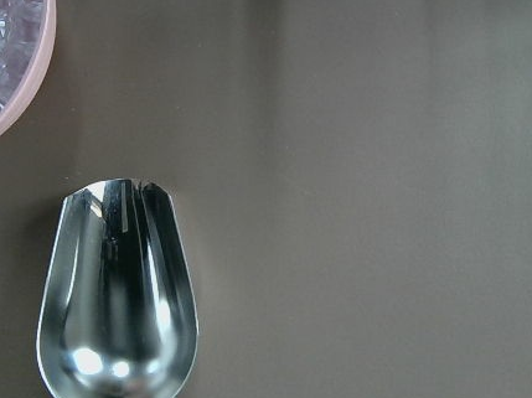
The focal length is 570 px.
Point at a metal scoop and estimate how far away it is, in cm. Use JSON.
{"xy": [115, 345], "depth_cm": 35.4}
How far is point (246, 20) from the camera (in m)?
0.40
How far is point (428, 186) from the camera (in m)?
0.39
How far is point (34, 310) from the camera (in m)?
0.38
